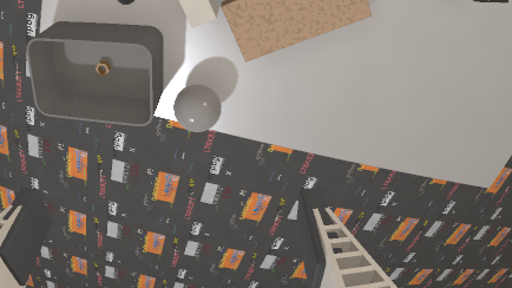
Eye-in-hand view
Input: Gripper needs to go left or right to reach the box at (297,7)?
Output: Right for the box at (297,7).
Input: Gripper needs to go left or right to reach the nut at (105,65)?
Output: Left for the nut at (105,65).
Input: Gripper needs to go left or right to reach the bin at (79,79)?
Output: Left for the bin at (79,79).
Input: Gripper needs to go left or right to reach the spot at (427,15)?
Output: Right for the spot at (427,15).
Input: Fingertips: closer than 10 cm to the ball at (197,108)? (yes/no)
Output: no
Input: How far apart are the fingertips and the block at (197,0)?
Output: About 283 mm straight-line.
